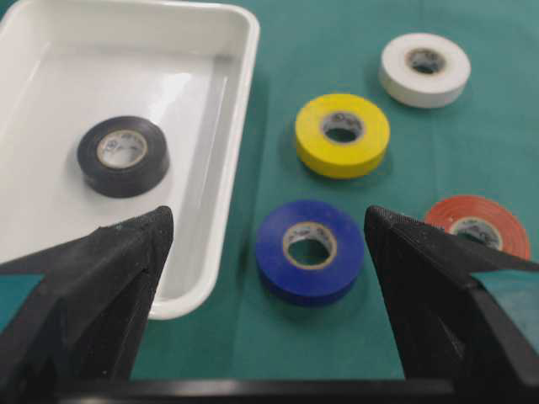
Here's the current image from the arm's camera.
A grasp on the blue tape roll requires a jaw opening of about 0.074 meters.
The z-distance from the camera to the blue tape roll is 0.350 meters.
